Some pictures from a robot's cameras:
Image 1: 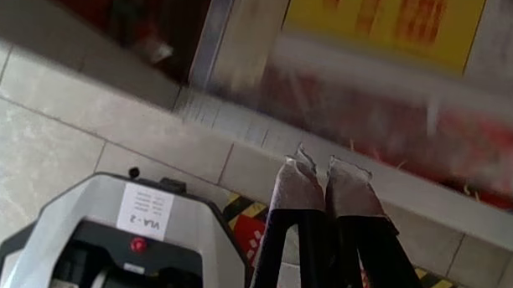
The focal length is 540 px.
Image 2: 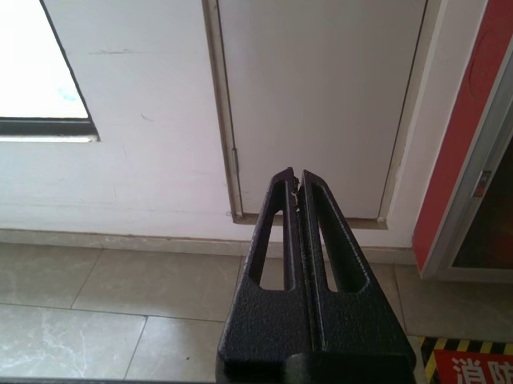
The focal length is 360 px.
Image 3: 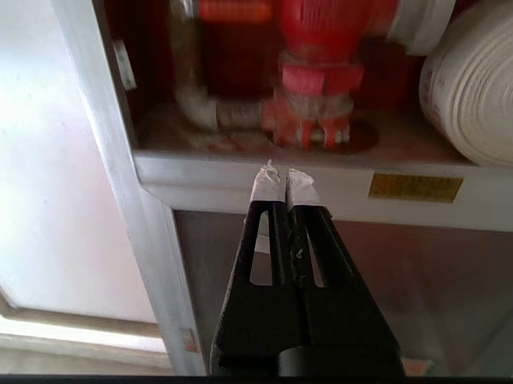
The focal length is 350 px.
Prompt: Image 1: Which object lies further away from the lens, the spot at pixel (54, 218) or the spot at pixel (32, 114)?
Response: spot at pixel (32, 114)

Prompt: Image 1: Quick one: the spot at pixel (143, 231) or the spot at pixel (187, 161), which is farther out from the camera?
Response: spot at pixel (187, 161)

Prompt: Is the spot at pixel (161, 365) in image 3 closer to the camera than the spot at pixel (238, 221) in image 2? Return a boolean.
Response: True

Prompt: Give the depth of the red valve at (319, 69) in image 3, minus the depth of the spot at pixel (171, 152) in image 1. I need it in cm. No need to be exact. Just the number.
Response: -103

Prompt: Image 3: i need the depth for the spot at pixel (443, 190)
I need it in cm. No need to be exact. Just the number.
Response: 37

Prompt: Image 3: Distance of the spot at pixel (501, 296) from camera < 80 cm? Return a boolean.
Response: True

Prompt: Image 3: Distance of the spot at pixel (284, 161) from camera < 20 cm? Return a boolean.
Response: False

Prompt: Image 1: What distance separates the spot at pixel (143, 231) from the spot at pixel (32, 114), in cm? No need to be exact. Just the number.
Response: 54

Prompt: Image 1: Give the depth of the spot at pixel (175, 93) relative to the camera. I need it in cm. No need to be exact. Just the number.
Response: 36

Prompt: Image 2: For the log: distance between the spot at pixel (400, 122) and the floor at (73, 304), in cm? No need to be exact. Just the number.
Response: 132

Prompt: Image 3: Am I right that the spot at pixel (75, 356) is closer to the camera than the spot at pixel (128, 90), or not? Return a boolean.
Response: False

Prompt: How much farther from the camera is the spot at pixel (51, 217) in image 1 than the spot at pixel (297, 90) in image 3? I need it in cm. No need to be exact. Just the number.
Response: 74

